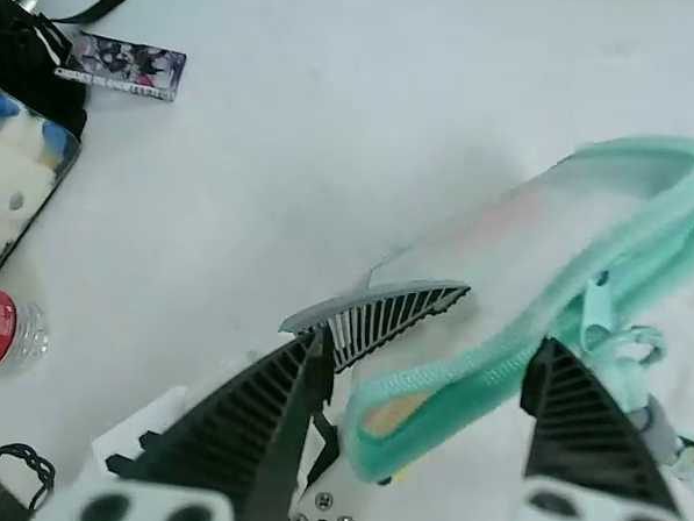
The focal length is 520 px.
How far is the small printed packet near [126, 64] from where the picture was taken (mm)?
464
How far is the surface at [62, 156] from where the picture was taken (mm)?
452
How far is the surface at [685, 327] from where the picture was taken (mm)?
300
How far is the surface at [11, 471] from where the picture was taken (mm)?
377
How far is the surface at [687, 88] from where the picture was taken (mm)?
344
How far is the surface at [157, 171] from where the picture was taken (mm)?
442
